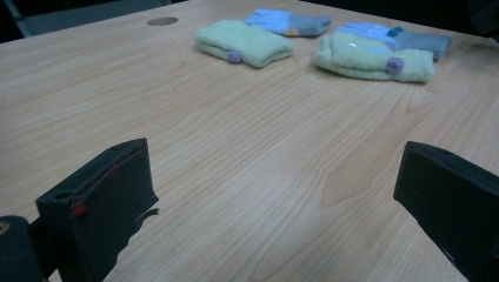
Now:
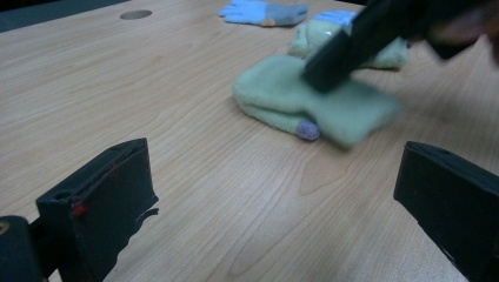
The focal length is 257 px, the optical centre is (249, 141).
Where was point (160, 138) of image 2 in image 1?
[184, 141]
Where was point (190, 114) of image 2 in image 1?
[213, 119]
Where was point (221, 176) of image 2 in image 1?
[244, 183]
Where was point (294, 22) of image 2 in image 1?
[318, 33]
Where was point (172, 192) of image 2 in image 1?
[195, 195]
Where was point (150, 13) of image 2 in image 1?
[175, 20]
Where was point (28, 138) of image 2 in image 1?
[60, 135]
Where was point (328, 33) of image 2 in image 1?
[353, 45]
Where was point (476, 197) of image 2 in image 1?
on the gripper
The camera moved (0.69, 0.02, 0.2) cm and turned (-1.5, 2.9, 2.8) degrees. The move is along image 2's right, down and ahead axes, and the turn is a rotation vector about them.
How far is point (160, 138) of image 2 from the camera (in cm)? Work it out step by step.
Same point in image 1: (184, 141)
Lens distortion: small
Without the rotation = (184, 141) rotated by (1.5, -2.9, -2.8) degrees = (170, 138)
Disparity in x = 170 - 160 = 10 px
Pixels from centre = 170 - 249 = -79 px
Depth = (focal length * move right - pixels from centre * move ahead) / disparity = (257 * 0.69 - (-79) * 0.2) / 10 = (177.33 - (-15.8)) / 10 = 193.13 / 10 = 19.3 cm
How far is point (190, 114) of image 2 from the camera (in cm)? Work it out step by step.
Same point in image 1: (213, 119)
Lens distortion: small
Without the rotation = (213, 119) rotated by (1.5, -2.9, -2.8) degrees = (198, 114)
Disparity in x = 198 - 190 = 8 px, too small to triangulate
Depth by eye ≈ 20.7 cm
